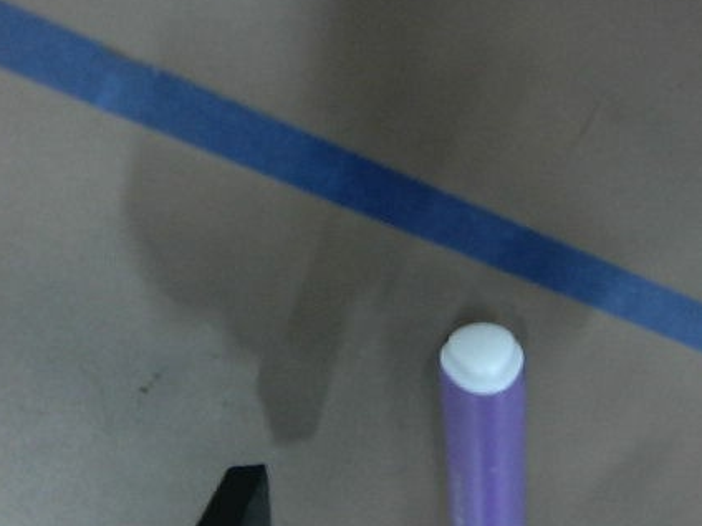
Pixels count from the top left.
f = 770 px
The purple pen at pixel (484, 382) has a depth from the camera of 14 cm.
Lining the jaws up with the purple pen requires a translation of 0 cm to the left and 3 cm up.
